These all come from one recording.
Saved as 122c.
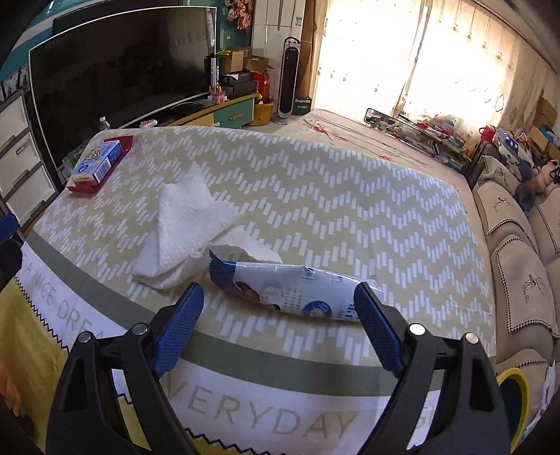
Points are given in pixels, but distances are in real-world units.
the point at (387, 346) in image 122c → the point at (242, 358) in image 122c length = 9.0 cm
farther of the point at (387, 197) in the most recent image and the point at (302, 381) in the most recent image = The point at (387, 197) in the most recent image
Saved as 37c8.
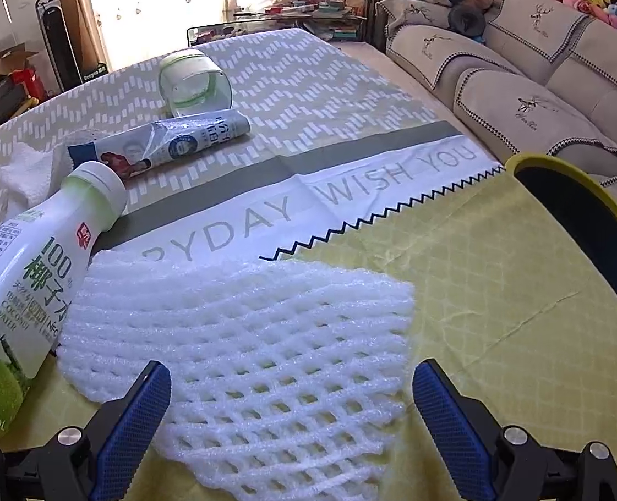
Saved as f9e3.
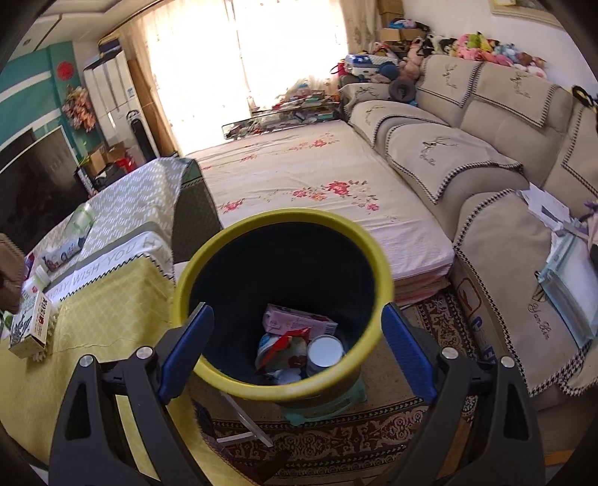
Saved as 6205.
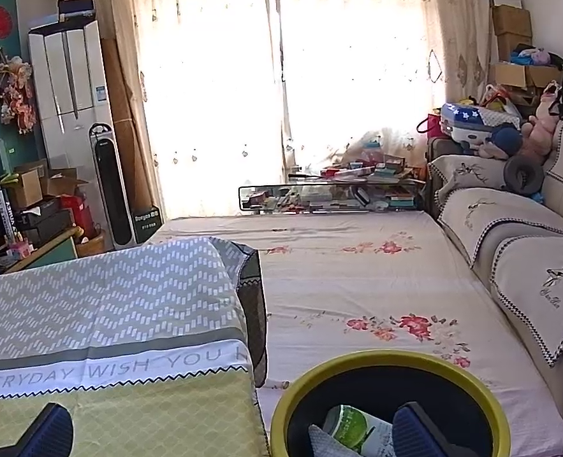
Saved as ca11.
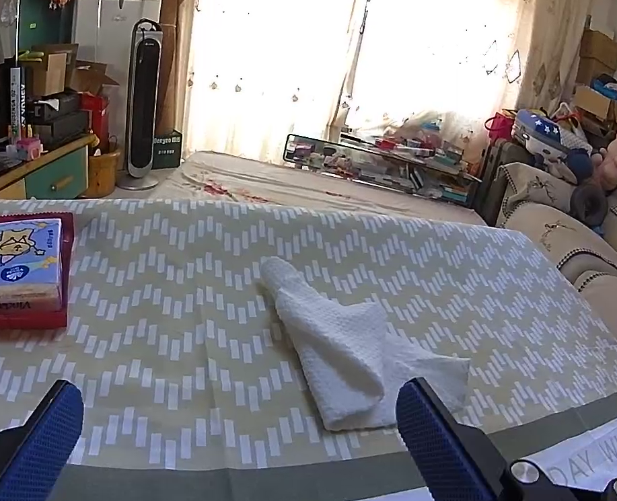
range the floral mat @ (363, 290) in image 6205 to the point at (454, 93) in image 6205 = 194.2 cm
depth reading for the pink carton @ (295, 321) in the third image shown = 35.9 cm
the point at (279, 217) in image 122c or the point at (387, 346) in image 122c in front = The point at (387, 346) in image 122c
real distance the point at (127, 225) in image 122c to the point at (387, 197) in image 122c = 28.3 cm
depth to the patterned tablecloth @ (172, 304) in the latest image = 24.7 cm
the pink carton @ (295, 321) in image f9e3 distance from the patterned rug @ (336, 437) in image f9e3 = 56.0 cm
